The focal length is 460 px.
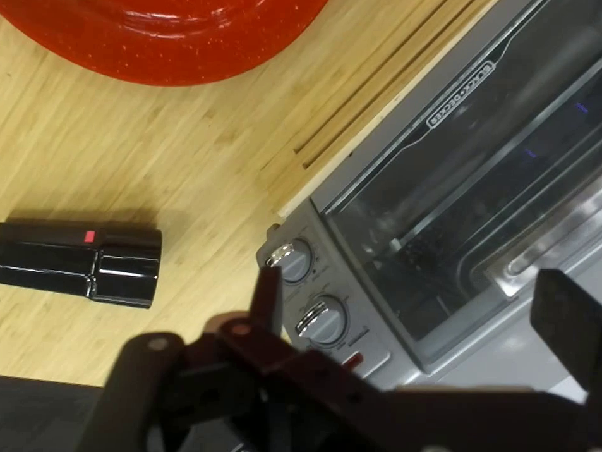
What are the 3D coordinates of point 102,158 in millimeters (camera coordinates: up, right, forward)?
(60, -176, 423)

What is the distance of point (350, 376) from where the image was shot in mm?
91

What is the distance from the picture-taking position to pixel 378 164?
0.396m

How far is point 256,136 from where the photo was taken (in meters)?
0.454

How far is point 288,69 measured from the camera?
41.4cm

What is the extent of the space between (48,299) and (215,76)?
12.58 inches

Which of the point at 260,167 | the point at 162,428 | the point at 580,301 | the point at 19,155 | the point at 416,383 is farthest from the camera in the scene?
the point at 260,167

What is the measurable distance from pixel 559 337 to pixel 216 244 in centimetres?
43.4

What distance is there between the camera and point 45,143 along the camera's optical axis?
1.308ft

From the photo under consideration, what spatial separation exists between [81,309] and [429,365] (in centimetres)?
40.5

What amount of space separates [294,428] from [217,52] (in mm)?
331

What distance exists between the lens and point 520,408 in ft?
0.292

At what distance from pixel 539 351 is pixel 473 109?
210 millimetres

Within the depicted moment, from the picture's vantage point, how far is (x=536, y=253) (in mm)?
285

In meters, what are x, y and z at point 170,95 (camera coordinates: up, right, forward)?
(0.111, -0.110, 0.402)

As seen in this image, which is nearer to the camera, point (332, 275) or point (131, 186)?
point (332, 275)

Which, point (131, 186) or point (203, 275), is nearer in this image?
point (131, 186)

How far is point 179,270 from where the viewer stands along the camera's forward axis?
0.546 metres

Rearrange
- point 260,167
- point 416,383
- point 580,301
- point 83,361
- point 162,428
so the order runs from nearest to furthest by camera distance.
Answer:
point 162,428 < point 580,301 < point 416,383 < point 260,167 < point 83,361

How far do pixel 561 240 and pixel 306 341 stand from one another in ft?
0.657

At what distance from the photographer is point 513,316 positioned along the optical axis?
0.313 metres

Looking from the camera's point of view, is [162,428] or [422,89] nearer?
[162,428]

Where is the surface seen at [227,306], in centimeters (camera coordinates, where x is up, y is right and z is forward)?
(-10.7, -9.6, 61.5)
